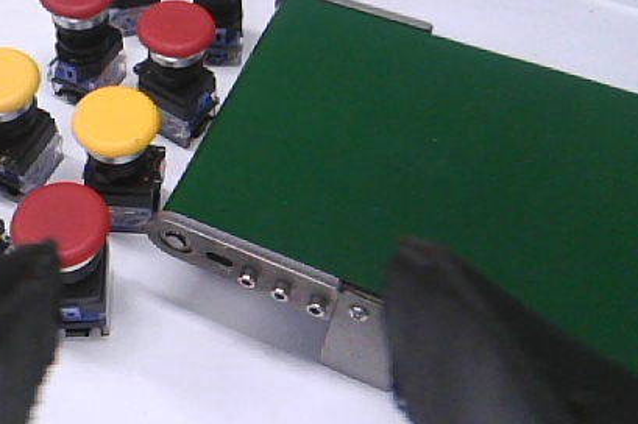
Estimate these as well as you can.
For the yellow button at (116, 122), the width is 1.5 inches.
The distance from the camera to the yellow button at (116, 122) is 13.1 inches.
